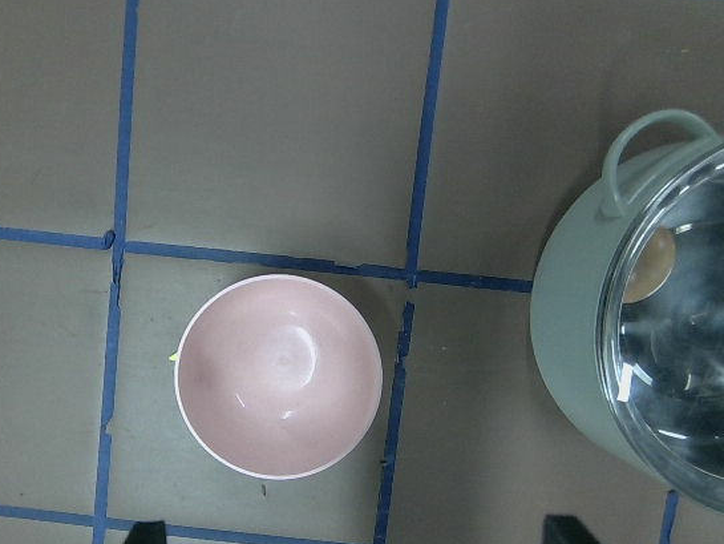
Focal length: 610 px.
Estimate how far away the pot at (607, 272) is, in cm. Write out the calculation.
Real size ≈ 20.9 cm
Edges: (627, 129), (627, 459)
Size in the image = 459 − 129 = 330 px
Distance = focal length × real size ÷ size in the image = 610 × 20.9 ÷ 330 = 38.6 cm
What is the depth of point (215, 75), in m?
0.48
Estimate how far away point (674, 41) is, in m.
0.47
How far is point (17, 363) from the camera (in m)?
0.51
